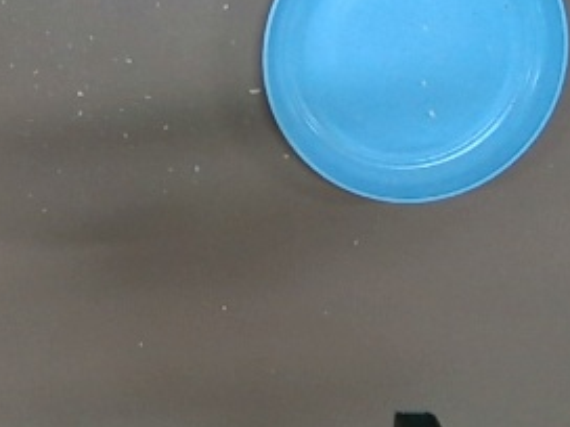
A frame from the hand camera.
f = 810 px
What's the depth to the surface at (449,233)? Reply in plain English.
Depth: 598 millimeters.
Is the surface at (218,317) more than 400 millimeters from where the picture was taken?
Yes.
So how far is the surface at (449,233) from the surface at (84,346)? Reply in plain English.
Around 278 millimeters, point to point.
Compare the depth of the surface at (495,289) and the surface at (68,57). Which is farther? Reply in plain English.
The surface at (495,289) is farther.
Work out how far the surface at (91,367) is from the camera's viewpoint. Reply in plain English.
The depth is 610 millimeters.
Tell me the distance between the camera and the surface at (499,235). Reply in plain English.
Around 601 millimeters.
